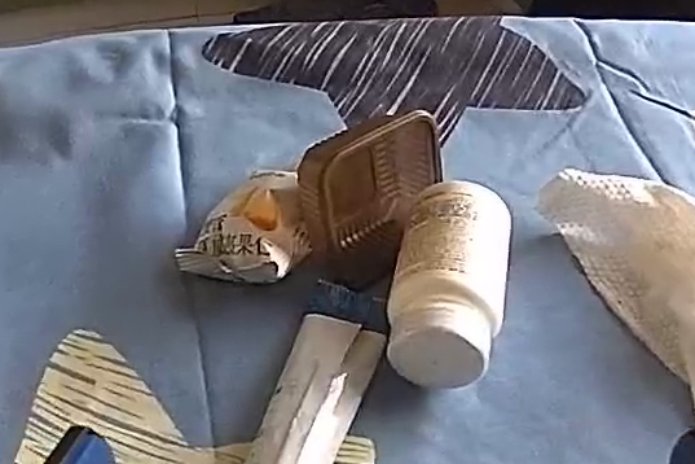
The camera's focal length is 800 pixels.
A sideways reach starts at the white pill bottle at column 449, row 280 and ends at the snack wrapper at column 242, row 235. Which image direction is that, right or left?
left
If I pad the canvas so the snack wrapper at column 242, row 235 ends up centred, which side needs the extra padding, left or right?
left
